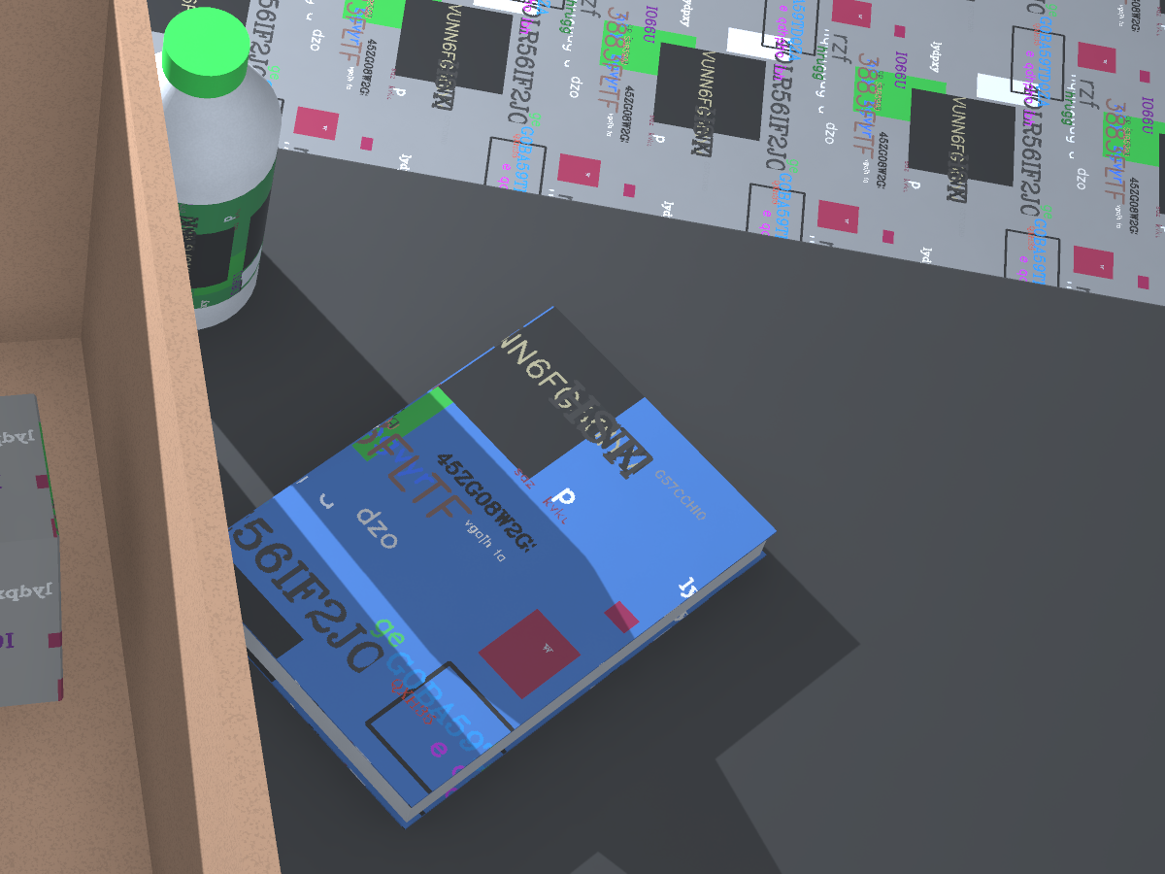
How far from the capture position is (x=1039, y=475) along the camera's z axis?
4.334 feet

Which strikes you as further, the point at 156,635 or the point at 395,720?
the point at 395,720

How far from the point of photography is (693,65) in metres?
2.34

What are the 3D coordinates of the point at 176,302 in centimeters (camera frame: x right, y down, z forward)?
(-12.3, -4.1, 103.3)

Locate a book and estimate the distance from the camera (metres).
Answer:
(482, 562), 1.237 metres

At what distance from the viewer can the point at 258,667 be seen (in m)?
1.22

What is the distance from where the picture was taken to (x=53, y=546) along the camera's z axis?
1.11 m

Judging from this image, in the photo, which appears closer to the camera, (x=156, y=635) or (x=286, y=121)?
(x=156, y=635)

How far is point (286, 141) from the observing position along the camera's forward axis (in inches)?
88.42

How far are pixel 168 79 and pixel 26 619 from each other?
0.20 metres

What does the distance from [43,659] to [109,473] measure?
95mm

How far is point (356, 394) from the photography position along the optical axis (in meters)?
1.29

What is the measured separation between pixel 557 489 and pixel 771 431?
0.10m

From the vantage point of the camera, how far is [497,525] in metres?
1.25

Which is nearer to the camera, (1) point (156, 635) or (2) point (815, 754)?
(1) point (156, 635)

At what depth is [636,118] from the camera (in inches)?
90.73

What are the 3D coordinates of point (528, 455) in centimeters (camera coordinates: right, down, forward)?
(-2.0, 0.7, 126.3)

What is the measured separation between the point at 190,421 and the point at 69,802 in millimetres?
220
